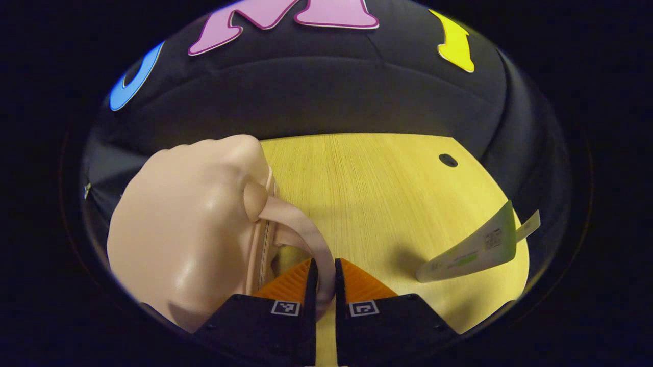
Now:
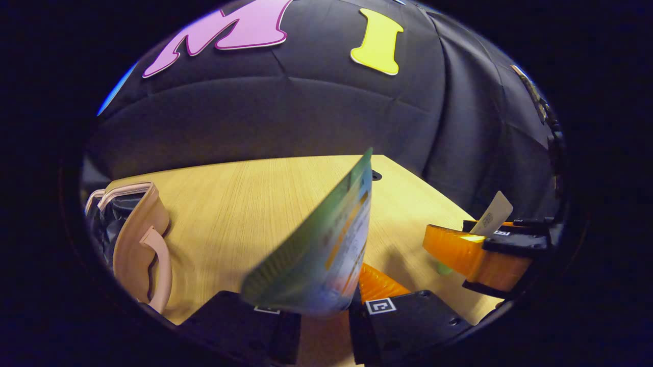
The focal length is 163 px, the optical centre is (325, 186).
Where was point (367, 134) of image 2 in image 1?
[443, 120]
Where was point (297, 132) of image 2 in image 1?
[387, 113]
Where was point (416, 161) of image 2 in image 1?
[478, 148]
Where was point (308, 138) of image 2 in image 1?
[396, 119]
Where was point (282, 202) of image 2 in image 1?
[385, 181]
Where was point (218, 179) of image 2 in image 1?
[312, 153]
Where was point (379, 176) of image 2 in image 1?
[456, 163]
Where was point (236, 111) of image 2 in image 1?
[331, 89]
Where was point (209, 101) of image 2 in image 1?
[298, 77]
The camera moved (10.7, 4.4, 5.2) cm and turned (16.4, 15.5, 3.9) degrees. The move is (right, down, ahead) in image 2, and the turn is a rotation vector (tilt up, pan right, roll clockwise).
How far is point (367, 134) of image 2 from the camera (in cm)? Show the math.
Same point in image 1: (443, 120)
Lens distortion: too large to triangulate
Estimated depth ≈ 43.1 cm
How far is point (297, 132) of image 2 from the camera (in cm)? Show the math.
Same point in image 1: (387, 113)
Lens distortion: too large to triangulate
Estimated depth ≈ 37.3 cm
